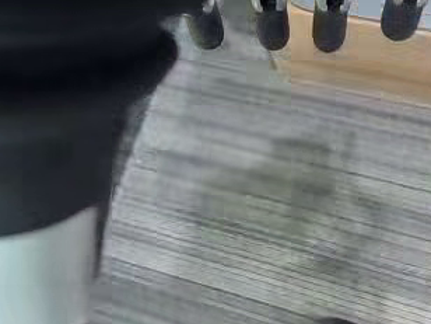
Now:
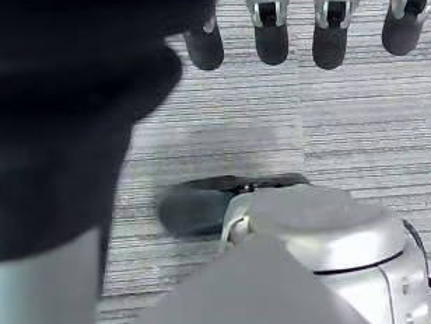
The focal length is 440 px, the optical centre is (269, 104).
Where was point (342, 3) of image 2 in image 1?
moved
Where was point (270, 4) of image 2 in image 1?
moved
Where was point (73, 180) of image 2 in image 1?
on the gripper
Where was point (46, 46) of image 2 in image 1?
on the gripper
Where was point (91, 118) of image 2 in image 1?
on the gripper
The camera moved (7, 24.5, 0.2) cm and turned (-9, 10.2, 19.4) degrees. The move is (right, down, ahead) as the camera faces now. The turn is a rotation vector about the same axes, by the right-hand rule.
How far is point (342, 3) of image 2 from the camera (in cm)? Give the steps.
In image 1: it moved, so can't triangulate
Estimated depth ≈ 18.0 cm
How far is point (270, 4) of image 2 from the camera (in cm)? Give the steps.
In image 1: it moved, so can't triangulate
Estimated depth ≈ 18.1 cm
